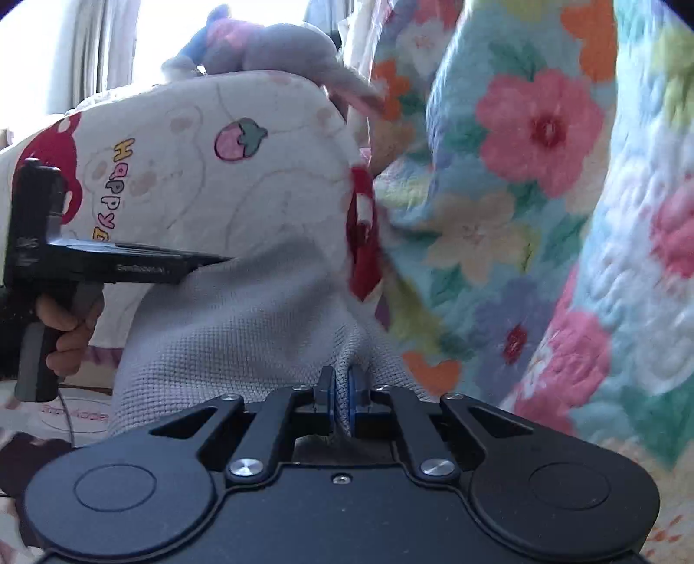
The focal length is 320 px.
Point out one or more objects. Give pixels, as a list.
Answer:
- grey waffle-knit garment [260, 330]
- bright window [173, 25]

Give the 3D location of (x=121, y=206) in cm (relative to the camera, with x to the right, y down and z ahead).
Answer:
(-35.4, -15.3, 42.1)

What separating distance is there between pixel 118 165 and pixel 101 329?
0.302 metres

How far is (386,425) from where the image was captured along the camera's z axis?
94 millimetres

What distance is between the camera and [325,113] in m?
0.435

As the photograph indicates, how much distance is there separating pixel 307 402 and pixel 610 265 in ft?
0.605

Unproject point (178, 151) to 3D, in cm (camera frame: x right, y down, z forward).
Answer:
(-24.8, -23.0, 41.4)

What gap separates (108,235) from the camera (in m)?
0.431

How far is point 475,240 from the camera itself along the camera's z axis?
39.1 cm

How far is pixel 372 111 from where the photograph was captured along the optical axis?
22.83 inches

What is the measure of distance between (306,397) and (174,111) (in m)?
0.516

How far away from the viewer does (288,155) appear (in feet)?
1.431

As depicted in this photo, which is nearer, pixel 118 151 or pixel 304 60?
pixel 118 151

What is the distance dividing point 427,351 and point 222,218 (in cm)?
36.1

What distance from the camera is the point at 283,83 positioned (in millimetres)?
421

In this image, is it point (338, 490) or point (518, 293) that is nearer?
point (338, 490)

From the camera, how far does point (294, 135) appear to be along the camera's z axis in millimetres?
432

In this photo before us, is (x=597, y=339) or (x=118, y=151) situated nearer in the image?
(x=597, y=339)
